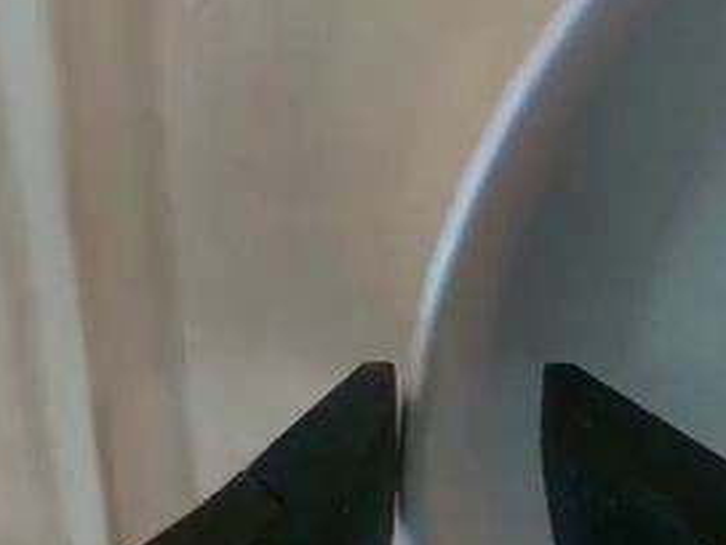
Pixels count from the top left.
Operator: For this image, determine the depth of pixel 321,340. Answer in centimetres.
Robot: 12.0
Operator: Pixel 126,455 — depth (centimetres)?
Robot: 12.4
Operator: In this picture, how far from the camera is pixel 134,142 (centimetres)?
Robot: 11.0
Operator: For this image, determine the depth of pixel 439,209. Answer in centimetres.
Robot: 11.5
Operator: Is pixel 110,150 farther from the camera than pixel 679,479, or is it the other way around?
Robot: pixel 110,150
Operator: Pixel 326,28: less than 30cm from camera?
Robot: yes
